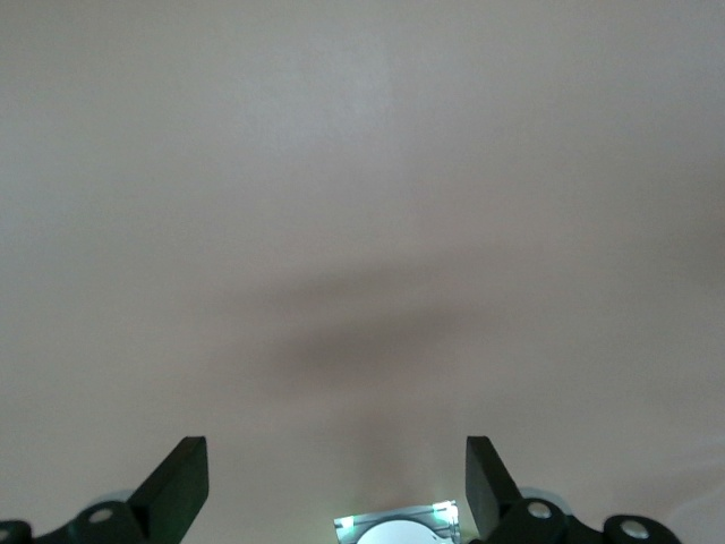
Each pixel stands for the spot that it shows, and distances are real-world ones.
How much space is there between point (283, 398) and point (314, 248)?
22.6 cm

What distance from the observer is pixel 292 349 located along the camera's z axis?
2.023 ft

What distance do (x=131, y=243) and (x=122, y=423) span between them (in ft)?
0.891

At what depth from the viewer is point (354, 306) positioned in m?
0.603

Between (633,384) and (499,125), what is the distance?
1.412 feet

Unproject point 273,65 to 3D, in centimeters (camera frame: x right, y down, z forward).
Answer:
(-11.0, -25.3, 52.2)

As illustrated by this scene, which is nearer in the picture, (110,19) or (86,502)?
(110,19)

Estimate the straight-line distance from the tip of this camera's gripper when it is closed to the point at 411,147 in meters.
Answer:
0.453

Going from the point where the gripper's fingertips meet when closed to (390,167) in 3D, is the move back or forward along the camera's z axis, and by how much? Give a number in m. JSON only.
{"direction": "forward", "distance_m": 0.393}

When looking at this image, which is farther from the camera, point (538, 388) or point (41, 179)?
point (538, 388)

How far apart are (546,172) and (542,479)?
470 millimetres

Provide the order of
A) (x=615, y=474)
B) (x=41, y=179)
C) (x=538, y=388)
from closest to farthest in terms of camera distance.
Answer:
(x=41, y=179), (x=538, y=388), (x=615, y=474)

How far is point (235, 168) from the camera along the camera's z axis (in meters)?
0.552

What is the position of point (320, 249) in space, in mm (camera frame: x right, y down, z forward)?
(-61, -36, 582)

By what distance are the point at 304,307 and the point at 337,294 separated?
0.049m

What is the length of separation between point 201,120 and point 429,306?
1.241 ft

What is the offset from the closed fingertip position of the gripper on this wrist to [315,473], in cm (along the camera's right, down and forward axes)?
(-6.7, 23.8, 50.4)

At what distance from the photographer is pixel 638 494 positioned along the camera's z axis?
0.696m

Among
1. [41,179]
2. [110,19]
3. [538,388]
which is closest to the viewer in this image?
[110,19]

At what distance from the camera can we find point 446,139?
55.0cm

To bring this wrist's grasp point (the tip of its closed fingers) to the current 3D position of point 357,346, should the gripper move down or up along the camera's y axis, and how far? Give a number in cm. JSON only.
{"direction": "down", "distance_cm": 3.5}

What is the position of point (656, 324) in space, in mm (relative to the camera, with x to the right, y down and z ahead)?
(415, 68, 622)

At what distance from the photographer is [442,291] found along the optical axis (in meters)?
0.601

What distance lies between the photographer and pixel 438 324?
61.3 centimetres

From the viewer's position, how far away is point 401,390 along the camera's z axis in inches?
25.09

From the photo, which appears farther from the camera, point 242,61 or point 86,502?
point 86,502

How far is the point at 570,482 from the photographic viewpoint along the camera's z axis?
687mm
